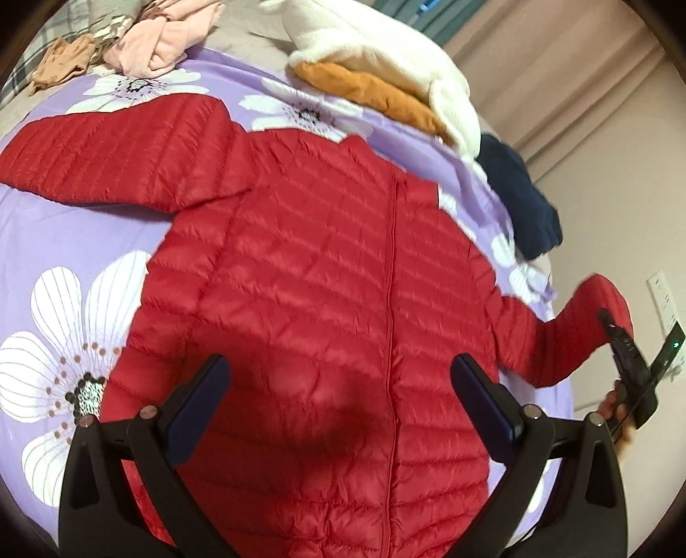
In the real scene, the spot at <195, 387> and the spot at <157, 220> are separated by 0.215 m, point to point.
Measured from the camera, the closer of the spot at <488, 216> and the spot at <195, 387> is the spot at <195, 387>.
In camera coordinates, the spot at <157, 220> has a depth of 0.214 m.
